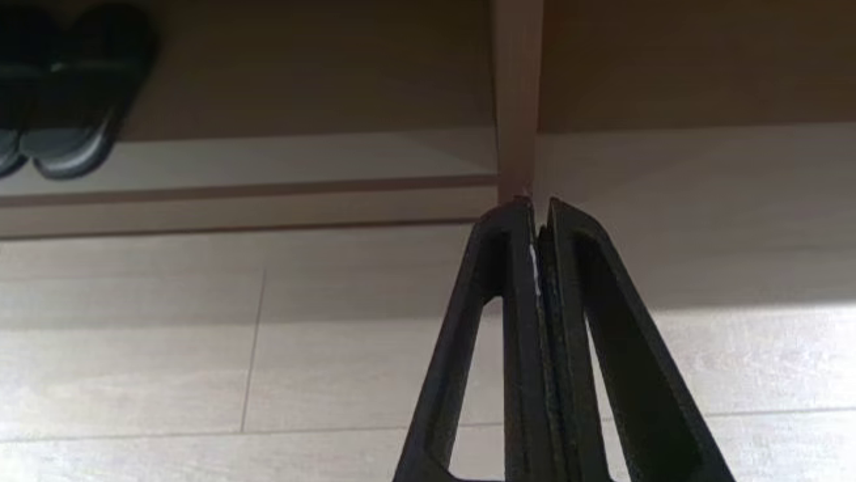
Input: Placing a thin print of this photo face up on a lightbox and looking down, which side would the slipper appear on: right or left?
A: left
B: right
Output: A
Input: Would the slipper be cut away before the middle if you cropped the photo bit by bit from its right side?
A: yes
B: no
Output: B
